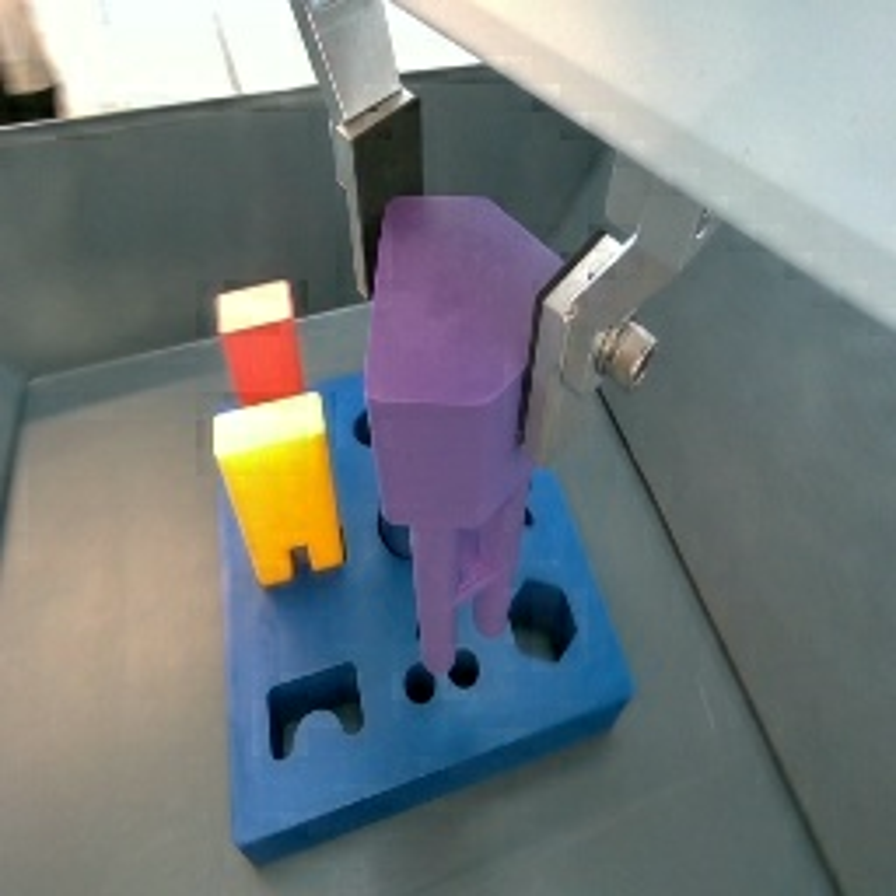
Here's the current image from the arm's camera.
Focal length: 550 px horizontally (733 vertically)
Which way should the camera turn, right or left, for the large thick square blue board at pixel x=295, y=649 to still be visible after whatever is at the centre of the current view has left the frame?
1: left 2: right
Answer: 1: left
Would the left arm have the shorter reach to the large thick square blue board at pixel x=295, y=649, if arms stood at the photo's left and right edges?
1: no 2: yes
Answer: 2: yes
